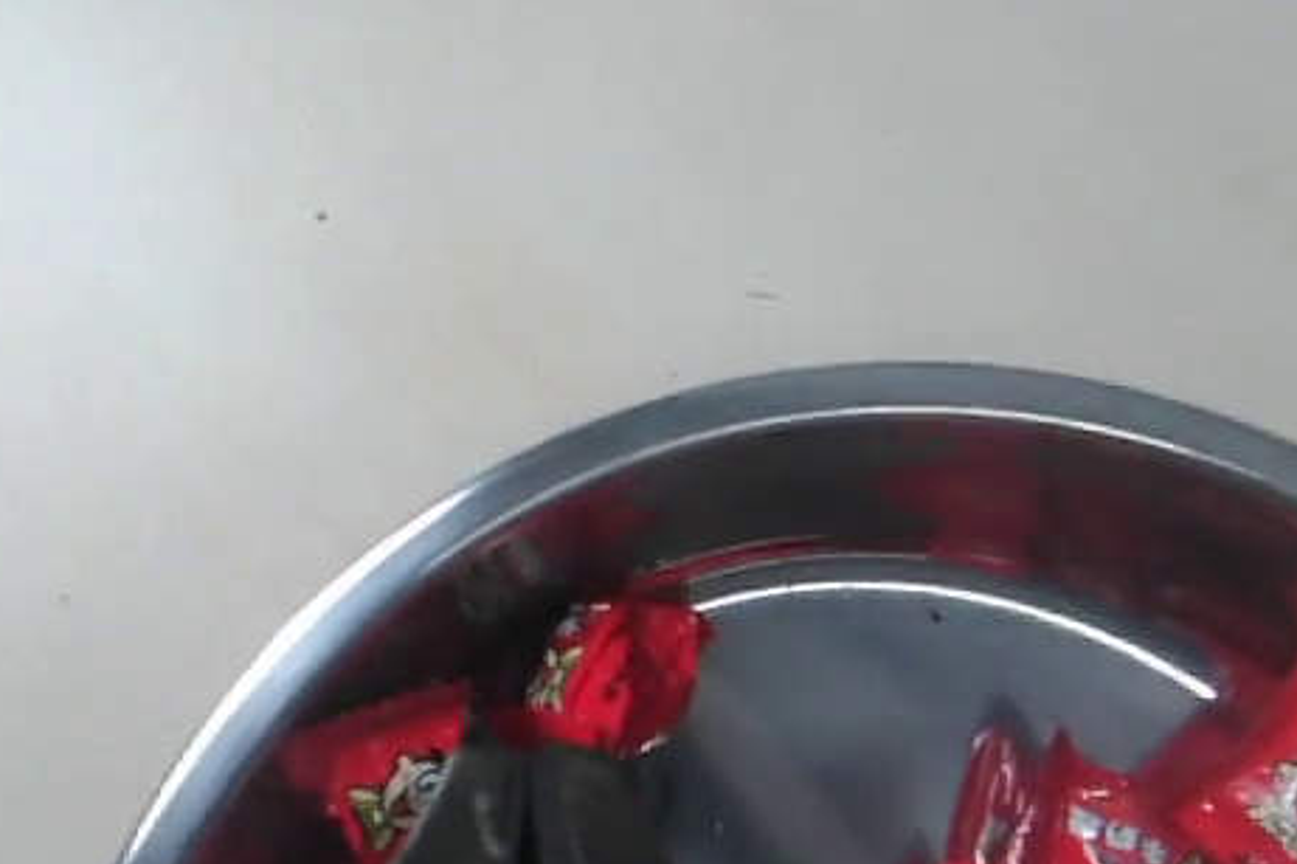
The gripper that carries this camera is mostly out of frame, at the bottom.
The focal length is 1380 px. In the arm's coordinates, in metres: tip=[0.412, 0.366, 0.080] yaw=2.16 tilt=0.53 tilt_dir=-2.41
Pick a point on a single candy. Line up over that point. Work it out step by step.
Single candy: pixel (611, 671)
Spot straight below the gripper: (576, 790)
Error right in the image ≈ 0.006 m
Error up in the image ≈ 0.018 m
Image right, in the arm's axes = (cos(yaw), sin(yaw)) = (cos(2.16), sin(2.16)) = (-0.556, 0.831)
Image up, in the arm's axes = (-sin(yaw), cos(yaw)) = (-0.831, -0.556)
Move = error right × image right + error up × image up = 0.006 × (-0.556, 0.831) + 0.018 × (-0.831, -0.556) = (-0.018, -0.005) m
Target = tip + move = (0.412, 0.366) + (-0.018, -0.005) = (0.394, 0.361) m
Length of the move = √((-0.018)² + (-0.005)²) = 0.019 m
Already lined up (within 0.02 m)? 0.019 < 0.02, so yes
